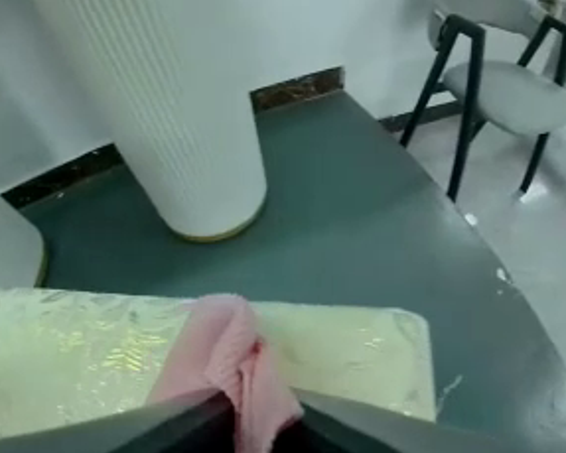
Prompt: Any idea how far the point at column 8, row 422 is from the cushioned seat near column 40, row 355? Round it.
Response: Roughly 0.05 m.

Prompt: I'd like to know the distance between the point at column 314, row 353 and the point at column 283, row 211. Round it.
Response: Approximately 0.61 m.

Prompt: Which is nearer to us in this shot, the point at column 283, row 211 or the cushioned seat near column 40, row 355?
Response: The cushioned seat near column 40, row 355 is nearer the lens.

Prompt: Does the point at column 314, row 353 fall at a range of less than 0.1 m from the camera? Yes or no?
Response: No

Prompt: Looking at this photo, what's the depth of the point at column 8, row 422? Round it.
Response: Maybe 0.12 m.

Prompt: Depth reading at the point at column 50, row 24? Round it.
Response: Roughly 0.29 m.

Prompt: Please give distance of the point at column 373, row 99 from the point at column 50, row 129. Round it.
Response: The distance is about 1.18 m.

Prompt: Judging from the image, how far is the point at column 50, row 24 from the point at column 91, row 406? Round it.
Response: Somewhere around 0.47 m.

